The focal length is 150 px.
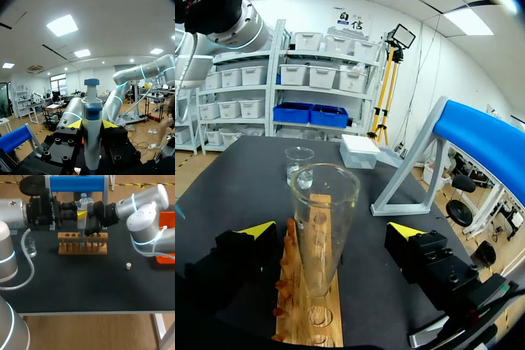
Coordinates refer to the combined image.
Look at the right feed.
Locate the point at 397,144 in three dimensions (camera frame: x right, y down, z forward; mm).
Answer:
(843, -520, 2572)

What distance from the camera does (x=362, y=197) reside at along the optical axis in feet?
1.22

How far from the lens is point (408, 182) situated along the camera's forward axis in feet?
1.55

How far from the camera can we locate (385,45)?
1211mm

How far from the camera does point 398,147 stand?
100.57 inches

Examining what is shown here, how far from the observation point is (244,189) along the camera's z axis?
0.976 feet

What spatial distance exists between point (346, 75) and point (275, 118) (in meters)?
0.92

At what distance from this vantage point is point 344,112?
1856mm

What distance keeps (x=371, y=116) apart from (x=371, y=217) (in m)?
1.59

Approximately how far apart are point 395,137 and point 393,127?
0.627 feet

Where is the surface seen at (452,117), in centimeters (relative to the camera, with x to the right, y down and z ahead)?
(16.9, -8.9, 19.6)

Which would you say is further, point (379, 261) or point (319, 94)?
point (319, 94)

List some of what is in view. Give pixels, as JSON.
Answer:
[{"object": "rack", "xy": [314, 321]}]

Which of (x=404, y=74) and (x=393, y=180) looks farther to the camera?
(x=404, y=74)

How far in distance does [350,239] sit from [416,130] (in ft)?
8.77

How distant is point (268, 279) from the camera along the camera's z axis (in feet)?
0.53

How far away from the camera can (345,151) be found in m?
0.47

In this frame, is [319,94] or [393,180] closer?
[393,180]
